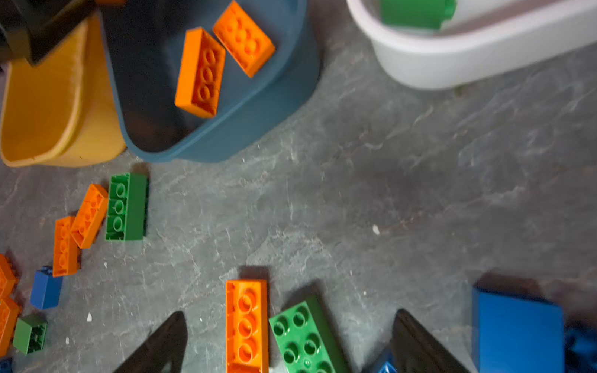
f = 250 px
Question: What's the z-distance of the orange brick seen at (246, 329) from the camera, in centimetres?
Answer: Roughly 19.2 cm.

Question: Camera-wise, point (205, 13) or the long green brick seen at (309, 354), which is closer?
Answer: The long green brick seen at (309, 354).

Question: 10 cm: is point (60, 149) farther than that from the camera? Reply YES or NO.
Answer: YES.

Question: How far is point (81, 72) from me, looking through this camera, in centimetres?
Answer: Roughly 21.9 cm.

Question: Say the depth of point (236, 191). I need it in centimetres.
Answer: Roughly 21.9 cm.

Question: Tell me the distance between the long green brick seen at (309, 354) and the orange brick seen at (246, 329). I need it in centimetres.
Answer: Roughly 5.8 cm.

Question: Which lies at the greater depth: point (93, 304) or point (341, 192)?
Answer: Point (93, 304).

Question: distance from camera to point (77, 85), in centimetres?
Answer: Roughly 21.8 cm.

